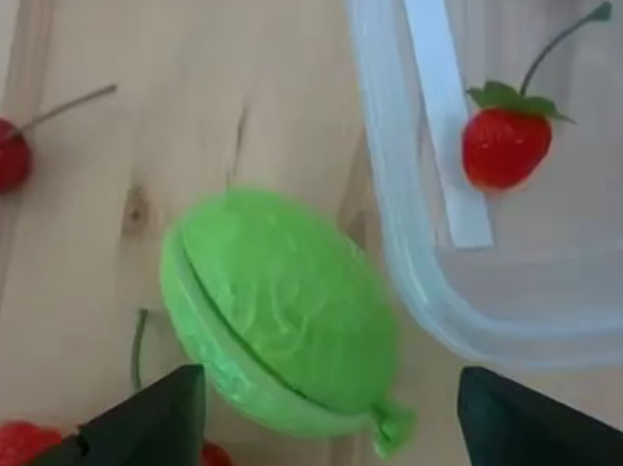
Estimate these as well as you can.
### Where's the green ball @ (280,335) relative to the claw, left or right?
left

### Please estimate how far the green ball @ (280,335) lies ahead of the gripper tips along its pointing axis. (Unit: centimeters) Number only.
1.4

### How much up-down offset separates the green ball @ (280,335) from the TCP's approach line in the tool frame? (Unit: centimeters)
0.5 up

